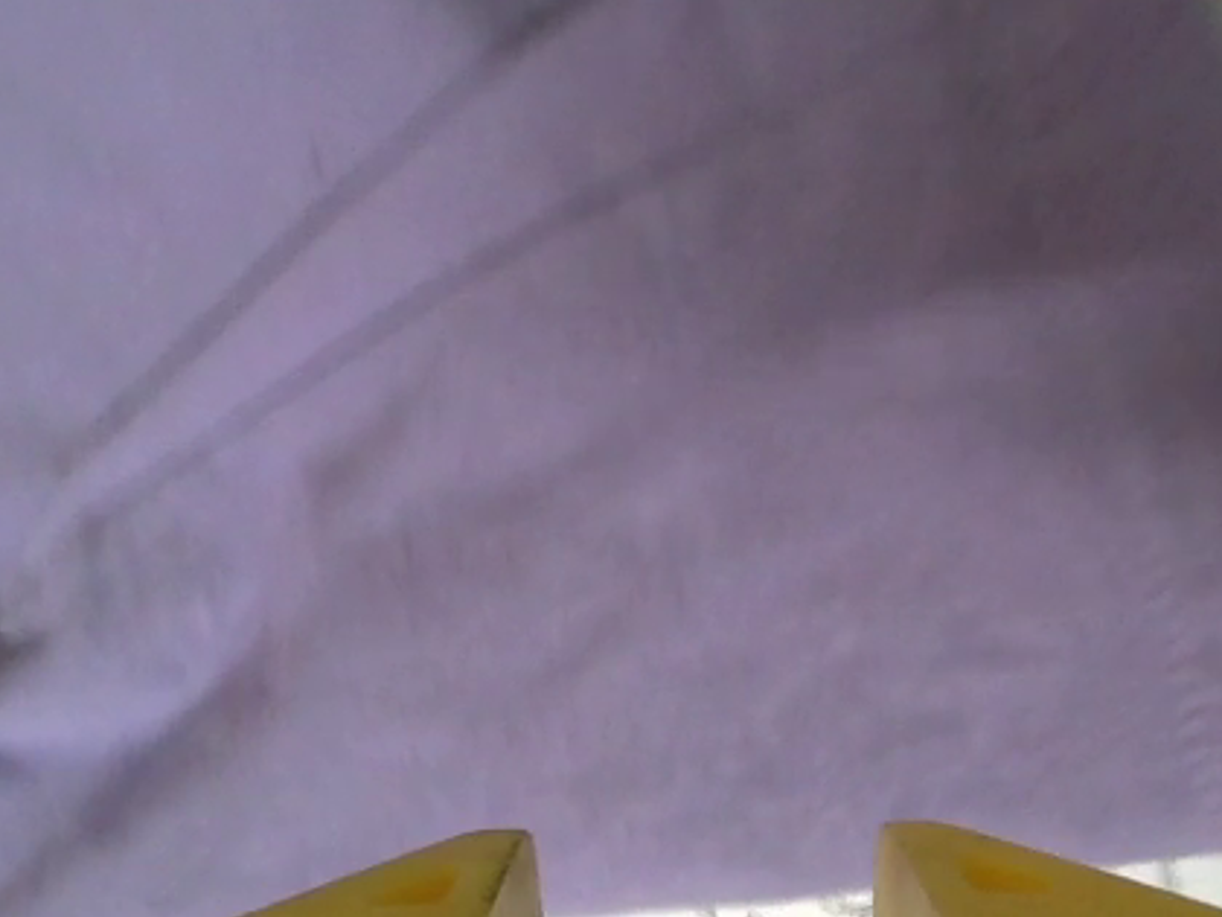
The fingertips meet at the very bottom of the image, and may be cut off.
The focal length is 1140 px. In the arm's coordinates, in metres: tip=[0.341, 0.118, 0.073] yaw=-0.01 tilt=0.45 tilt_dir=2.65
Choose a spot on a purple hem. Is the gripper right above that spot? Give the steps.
Purple hem: at (717, 563)
Where the gripper would land: (886, 619)
Offset right in the picture ≈ -0.023 m
Offset up in the picture ≈ 0.005 m
Picture right, in the arm's axes = (cos(yaw), sin(yaw)) = (cos(-0.01), sin(-0.01)) = (1.000, -0.010)
Picture up, in the arm's axes = (-sin(yaw), cos(yaw)) = (0.010, 1.000)
Move = offset right × picture right + offset up × picture up = -0.023 × (1.000, -0.010) + 0.005 × (0.010, 1.000) = (-0.023, 0.005) m
Goal = tip + move = (0.341, 0.118) + (-0.023, 0.005) = (0.318, 0.123) m
Length of the move = √((-0.023)² + 0.005²) = 0.024 m
Lined up (within 0.02 m)? 0.024 ≥ 0.02, so no
